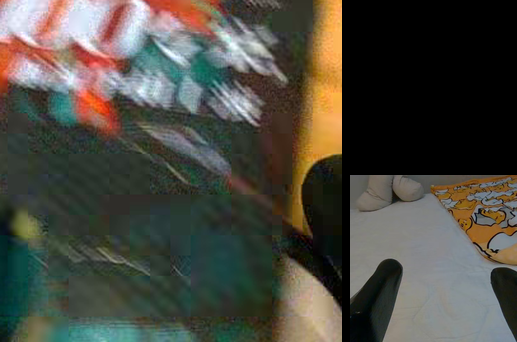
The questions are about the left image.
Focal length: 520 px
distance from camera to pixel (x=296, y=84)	0.12m
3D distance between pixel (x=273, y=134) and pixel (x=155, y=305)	0.04m
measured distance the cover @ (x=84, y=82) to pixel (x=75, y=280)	0.05m
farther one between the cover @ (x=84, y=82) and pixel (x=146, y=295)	The cover @ (x=84, y=82)
